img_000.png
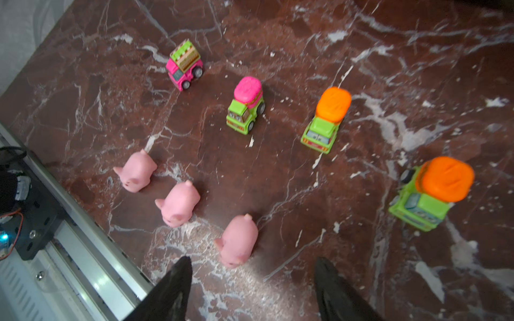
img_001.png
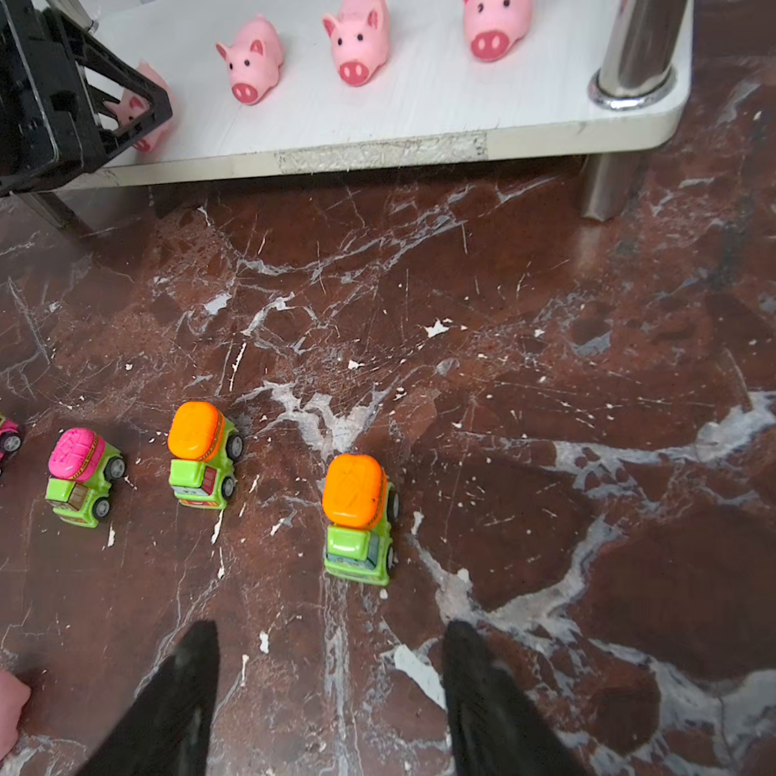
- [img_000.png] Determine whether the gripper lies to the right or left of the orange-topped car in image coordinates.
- left
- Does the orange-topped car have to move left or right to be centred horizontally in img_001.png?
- right
